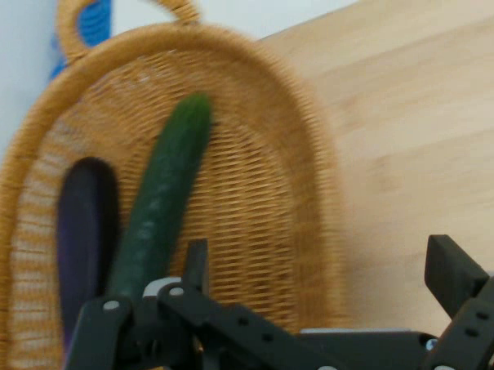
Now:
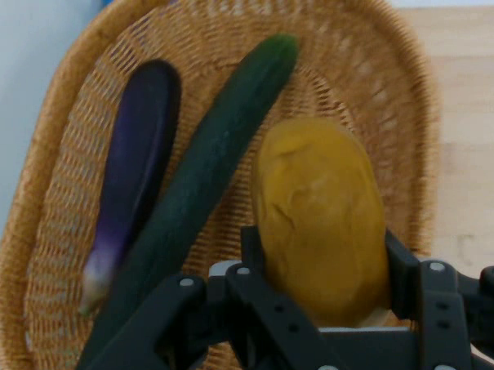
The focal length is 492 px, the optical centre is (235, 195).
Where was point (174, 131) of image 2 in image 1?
[116, 224]
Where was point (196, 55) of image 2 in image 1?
[123, 137]
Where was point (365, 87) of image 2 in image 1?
[281, 127]
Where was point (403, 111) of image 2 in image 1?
[312, 150]
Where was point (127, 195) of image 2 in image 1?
[83, 304]
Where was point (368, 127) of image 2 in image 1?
[296, 167]
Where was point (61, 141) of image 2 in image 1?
[15, 267]
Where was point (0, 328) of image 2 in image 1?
out of view
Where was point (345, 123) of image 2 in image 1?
[276, 166]
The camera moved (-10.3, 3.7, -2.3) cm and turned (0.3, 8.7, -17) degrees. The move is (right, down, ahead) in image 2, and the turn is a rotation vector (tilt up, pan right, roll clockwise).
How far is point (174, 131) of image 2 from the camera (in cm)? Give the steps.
Same point in image 1: (116, 224)
Lens distortion: small
With the camera's turn undone = (116, 224) rotated by (-0.3, -8.7, 17) degrees = (30, 179)
Disparity in x = 30 - 174 = -144 px
Pixels from centre = 30 - 235 = -205 px
Depth = (focal length * move right - pixels from centre * move ahead) / disparity = (492 * (-10.3) - (-205) * (-2.3)) / (-144) = (-5067.6 - 471.5) / (-144) = -5539.1 / (-144) = 38.5 cm
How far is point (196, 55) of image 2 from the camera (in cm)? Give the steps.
Same point in image 1: (123, 137)
Lens distortion: small
With the camera's turn undone = (123, 137) rotated by (-0.3, -8.7, 17) degrees = (65, 94)
Disparity in x = 65 - 196 = -131 px
Pixels from centre = 65 - 235 = -170 px
Depth = (focal length * move right - pixels from centre * move ahead) / disparity = (492 * (-10.3) - (-170) * (-2.3)) / (-131) = (-5067.6 - 391) / (-131) = -5458.6 / (-131) = 41.7 cm
